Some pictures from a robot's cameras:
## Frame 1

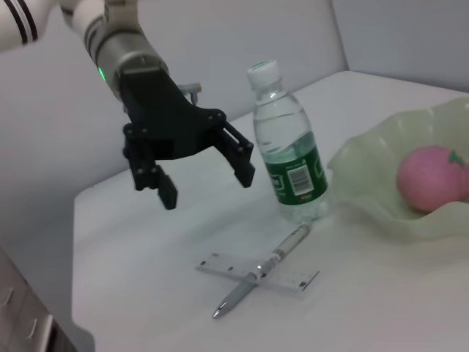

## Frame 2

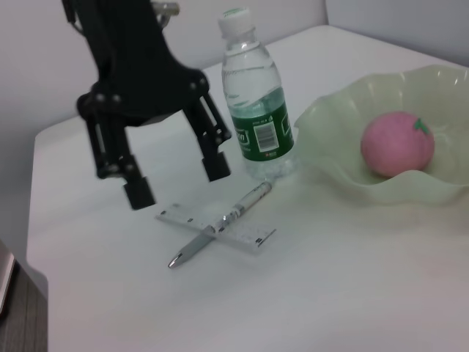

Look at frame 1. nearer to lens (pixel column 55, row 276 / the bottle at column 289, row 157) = the bottle at column 289, row 157
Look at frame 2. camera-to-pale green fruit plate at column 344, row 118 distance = 0.499 metres
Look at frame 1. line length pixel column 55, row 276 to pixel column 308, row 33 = 0.684 metres
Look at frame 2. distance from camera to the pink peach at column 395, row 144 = 0.401 metres
